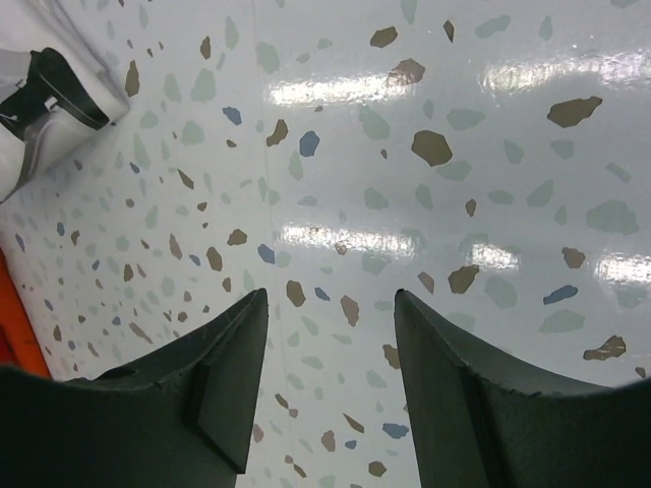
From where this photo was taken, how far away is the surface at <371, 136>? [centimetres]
Depth: 21.2 cm.
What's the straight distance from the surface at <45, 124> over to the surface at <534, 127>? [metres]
They're about 0.315 m apart.
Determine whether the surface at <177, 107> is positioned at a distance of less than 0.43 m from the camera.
Yes.
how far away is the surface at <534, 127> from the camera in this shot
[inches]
6.9 in from the camera.
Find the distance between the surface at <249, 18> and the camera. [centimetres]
Looks like 22.3 cm.
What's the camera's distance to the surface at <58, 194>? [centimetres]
I'd estimate 36.5 cm.
